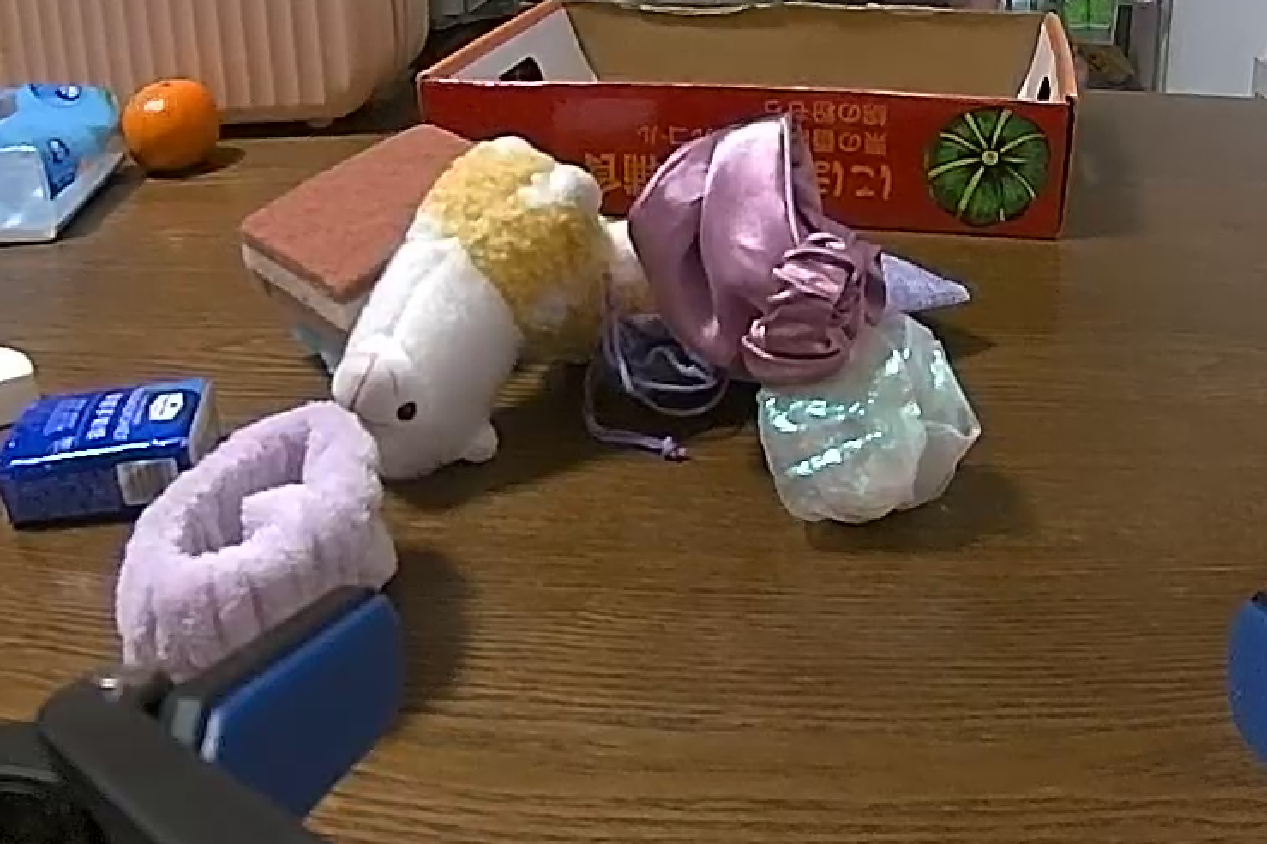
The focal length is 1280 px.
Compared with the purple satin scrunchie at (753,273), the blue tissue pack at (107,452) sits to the left in the photo.
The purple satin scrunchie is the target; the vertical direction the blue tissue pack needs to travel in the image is up.
